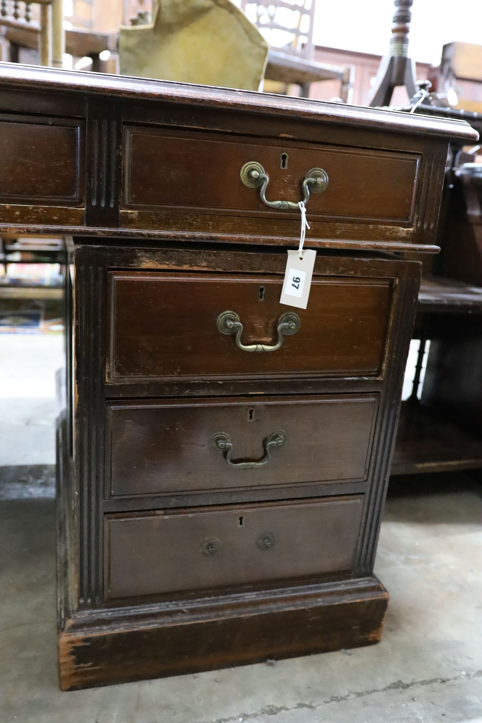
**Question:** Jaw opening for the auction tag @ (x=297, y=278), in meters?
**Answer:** 0.033 meters.

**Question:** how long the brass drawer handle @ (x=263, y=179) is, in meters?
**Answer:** 0.101 meters.

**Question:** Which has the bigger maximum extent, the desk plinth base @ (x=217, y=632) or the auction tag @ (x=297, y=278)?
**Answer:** The desk plinth base.

